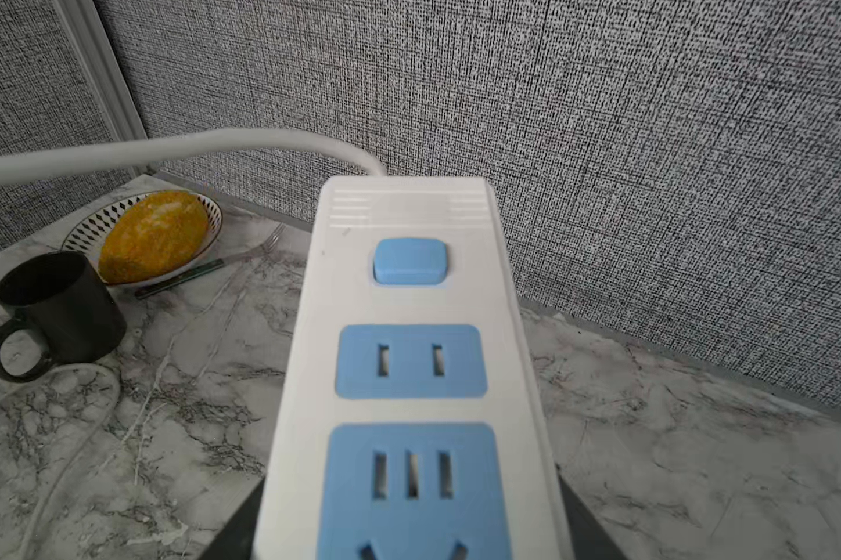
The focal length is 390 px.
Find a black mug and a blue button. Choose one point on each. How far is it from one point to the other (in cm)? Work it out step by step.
Black mug: pixel (50, 280), depth ≈ 45.8 cm
Blue button: pixel (410, 261), depth ≈ 11.1 cm
Gap across the image ≈ 42.8 cm
Depth gap = 45.8 - 11.1 = 34.7 cm
Total distance = sqrt(gap across the image^2 + depth gap^2) = sqrt(42.8^2 + 34.7^2) = 55.1 cm
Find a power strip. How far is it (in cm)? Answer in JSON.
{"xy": [413, 520], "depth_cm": 7.8}
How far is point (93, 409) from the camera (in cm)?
42.8
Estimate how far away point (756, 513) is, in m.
0.38
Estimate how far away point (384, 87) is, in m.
0.47
